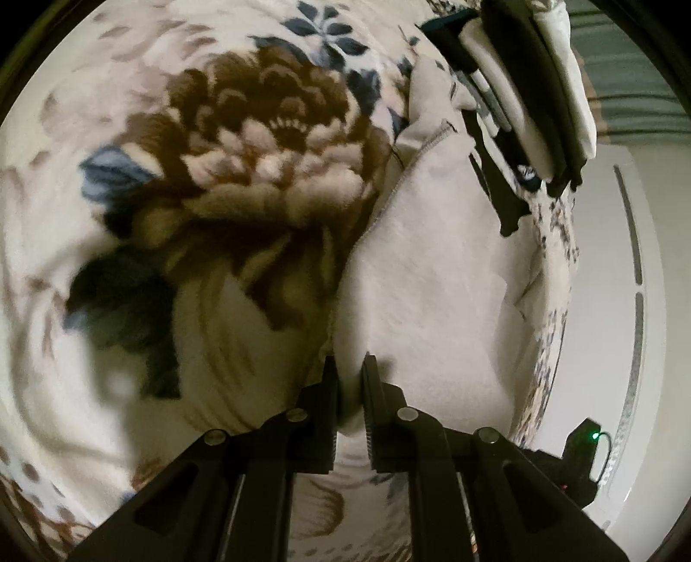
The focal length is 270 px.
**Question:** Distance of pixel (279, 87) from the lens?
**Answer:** 9.9 cm

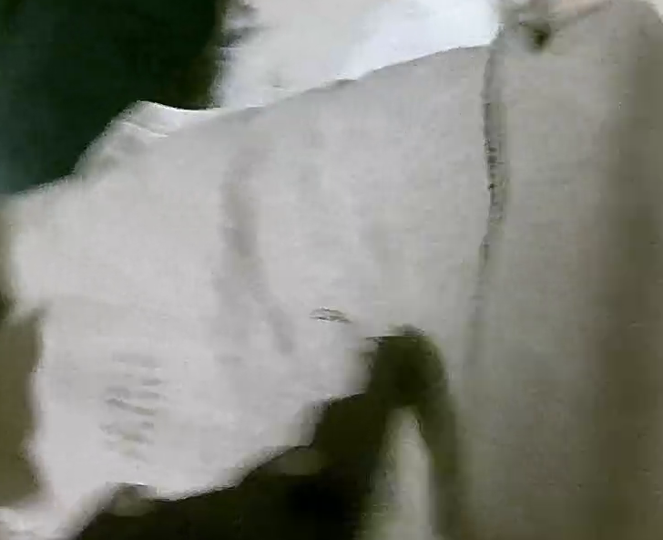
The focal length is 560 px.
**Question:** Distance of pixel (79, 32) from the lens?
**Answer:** 42.0 cm

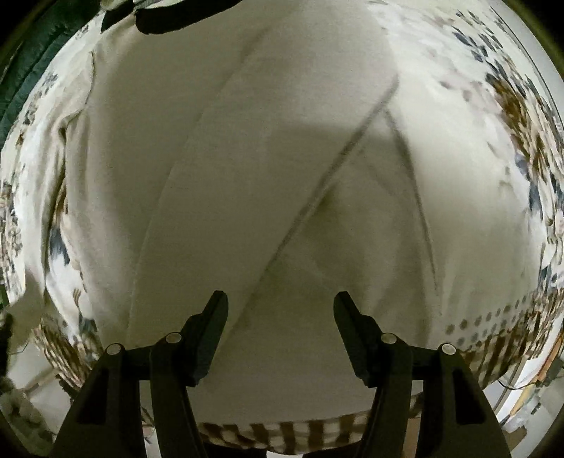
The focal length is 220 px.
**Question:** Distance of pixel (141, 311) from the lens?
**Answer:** 17.4 cm

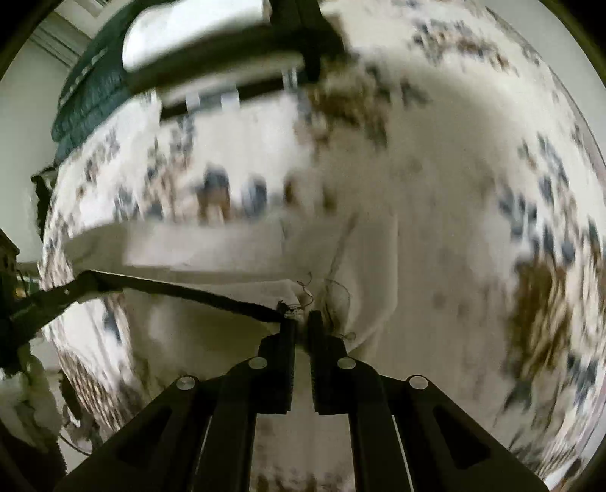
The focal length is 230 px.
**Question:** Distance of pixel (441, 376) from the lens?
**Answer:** 17.5 cm

